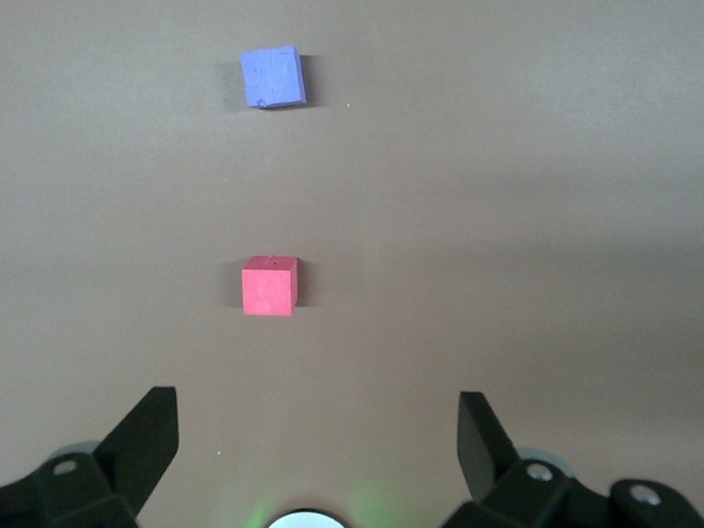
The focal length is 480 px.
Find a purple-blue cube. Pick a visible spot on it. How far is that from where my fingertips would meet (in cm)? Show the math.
Where the fingertips would meet: at (318, 418), depth ≈ 16.4 cm
Purple-blue cube: at (272, 72), depth ≈ 52.7 cm
Ahead = object depth - fingertip depth = 52.7 - 16.4 = 36.3 cm
Right of the fingertips ≈ -7.4 cm
Down from the fingertips ≈ -24.6 cm
Distance = √(ahead² + right² + down²) = √(36.3² + (-7.4)² + (-24.6)²) = 44.5 cm
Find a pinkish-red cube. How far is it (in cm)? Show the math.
Position in the image: (268, 276)
Edges: (270, 256), (270, 315)
Size in the image = 315 - 256 = 59 px
Real size ≈ 7.6 cm
Distance = focal length · real size / size in the image = 480 · 7.6 / 59 = 61.8 cm
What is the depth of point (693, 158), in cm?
59.3
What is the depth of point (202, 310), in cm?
65.1
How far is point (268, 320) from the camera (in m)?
0.653
